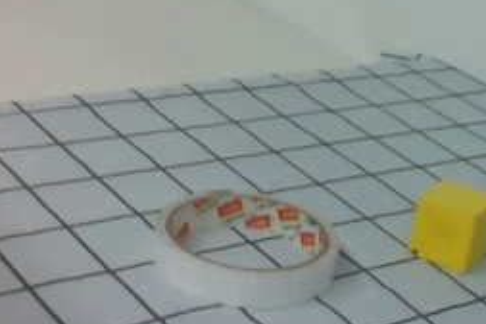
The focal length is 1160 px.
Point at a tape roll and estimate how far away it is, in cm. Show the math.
Pixel: (298, 240)
Edge pixels: (156, 240), (336, 258)
Span in the image = √((336 - 156)² + (258 - 240)²) = 181 px
Physical span ≈ 8.8 cm
Distance = focal length × physical span / span in the image = 1160 × 8.8 / 181 = 56.4 cm
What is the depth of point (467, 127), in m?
0.83
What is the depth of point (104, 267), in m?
0.56
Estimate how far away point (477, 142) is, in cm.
80.3
